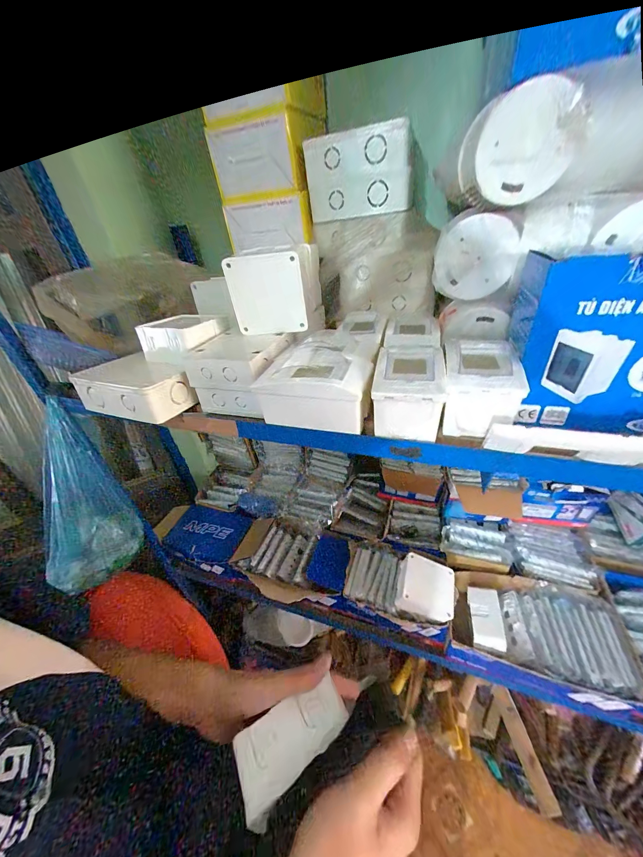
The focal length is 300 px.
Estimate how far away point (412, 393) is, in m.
0.30
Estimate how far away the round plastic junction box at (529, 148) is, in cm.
32.9
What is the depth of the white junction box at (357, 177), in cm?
47.5
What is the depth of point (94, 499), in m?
0.53
